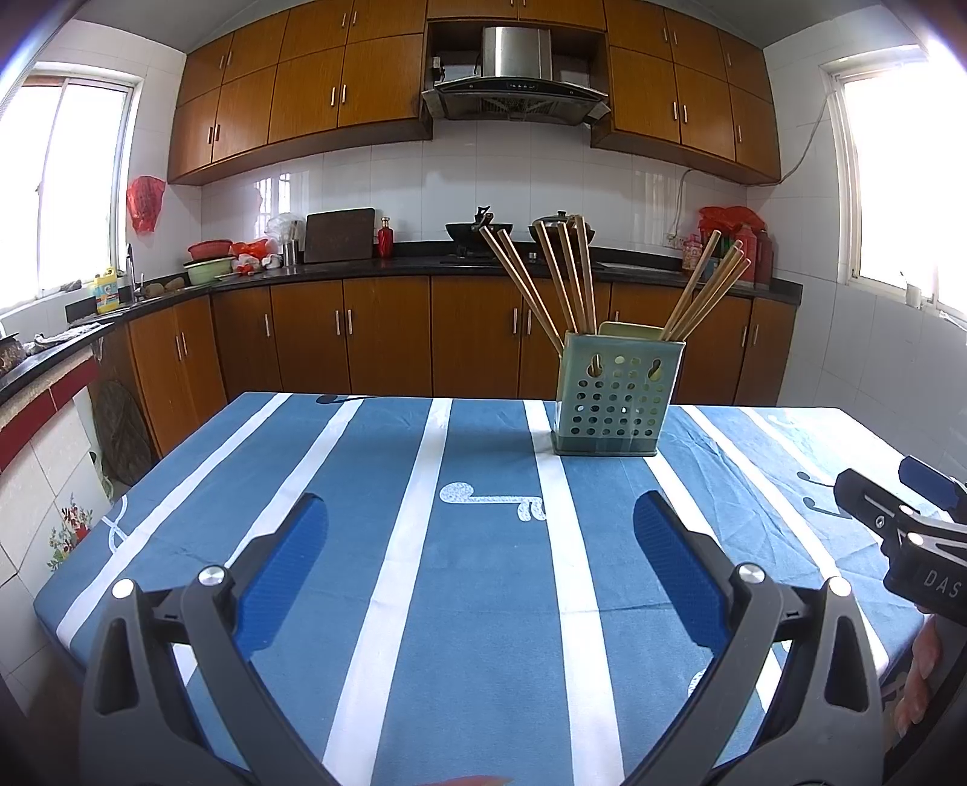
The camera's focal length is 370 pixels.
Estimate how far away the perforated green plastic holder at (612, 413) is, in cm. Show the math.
Physical span ~ 15.1 cm
Edge pixels: (610, 455), (626, 323)
Span in the image = sqrt((626 - 610)**2 + (455 - 323)**2) = 133 px
Distance = focal length * physical span / span in the image = 370 * 15.1 / 133 = 42.0 cm
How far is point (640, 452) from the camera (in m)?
0.40
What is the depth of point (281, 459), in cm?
37.0
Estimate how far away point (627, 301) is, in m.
1.44
